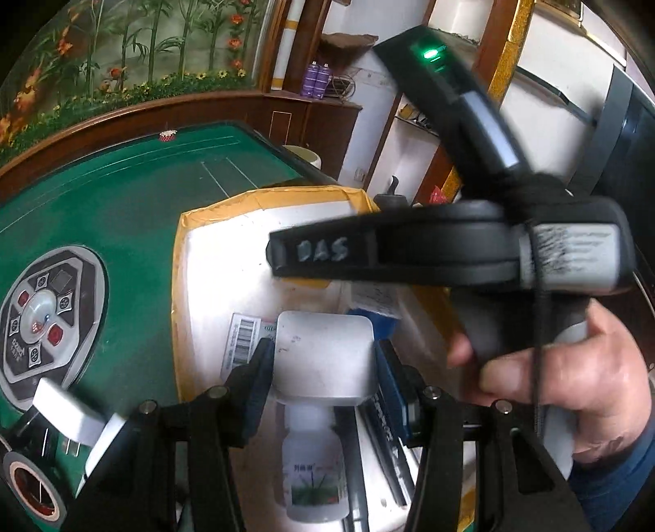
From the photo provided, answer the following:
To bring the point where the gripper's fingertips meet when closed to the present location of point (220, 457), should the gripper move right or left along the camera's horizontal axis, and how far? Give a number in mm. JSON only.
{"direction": "left", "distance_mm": 27}

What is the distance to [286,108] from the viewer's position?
3.613ft

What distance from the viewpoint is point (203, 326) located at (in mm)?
162

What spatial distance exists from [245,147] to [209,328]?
15.06 inches

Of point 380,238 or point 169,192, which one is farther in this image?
point 169,192

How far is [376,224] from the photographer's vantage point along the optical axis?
6.4 centimetres

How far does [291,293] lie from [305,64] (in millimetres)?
1436

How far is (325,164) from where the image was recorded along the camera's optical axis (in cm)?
149.4

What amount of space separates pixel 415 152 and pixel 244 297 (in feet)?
4.254

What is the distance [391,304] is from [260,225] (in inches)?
5.30

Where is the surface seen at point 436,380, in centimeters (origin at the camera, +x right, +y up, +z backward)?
(8.7, -8.1, -17.2)

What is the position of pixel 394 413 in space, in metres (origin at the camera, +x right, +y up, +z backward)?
(0.025, -0.050, -0.080)

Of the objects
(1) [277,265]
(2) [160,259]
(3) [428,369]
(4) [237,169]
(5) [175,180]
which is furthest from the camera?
(4) [237,169]

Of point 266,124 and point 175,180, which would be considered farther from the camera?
point 266,124

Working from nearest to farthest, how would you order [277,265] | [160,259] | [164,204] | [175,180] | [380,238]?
1. [380,238]
2. [277,265]
3. [160,259]
4. [164,204]
5. [175,180]

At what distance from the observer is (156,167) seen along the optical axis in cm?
31.2

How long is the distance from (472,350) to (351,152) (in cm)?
165.8

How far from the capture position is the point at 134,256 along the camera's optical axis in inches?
7.75

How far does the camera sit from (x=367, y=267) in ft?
0.219

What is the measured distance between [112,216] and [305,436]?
31.8cm

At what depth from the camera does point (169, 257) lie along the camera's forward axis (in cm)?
20.9

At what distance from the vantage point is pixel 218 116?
0.964 metres

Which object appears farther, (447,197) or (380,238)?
(447,197)

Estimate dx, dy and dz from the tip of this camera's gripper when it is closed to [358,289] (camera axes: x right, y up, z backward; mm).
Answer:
(21, 27, -26)

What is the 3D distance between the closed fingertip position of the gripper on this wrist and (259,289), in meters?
0.088

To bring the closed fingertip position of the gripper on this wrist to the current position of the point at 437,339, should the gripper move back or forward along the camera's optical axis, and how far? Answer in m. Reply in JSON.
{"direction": "forward", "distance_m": 0.059}

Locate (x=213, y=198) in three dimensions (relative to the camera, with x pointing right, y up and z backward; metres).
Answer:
(-0.141, 0.099, -0.285)
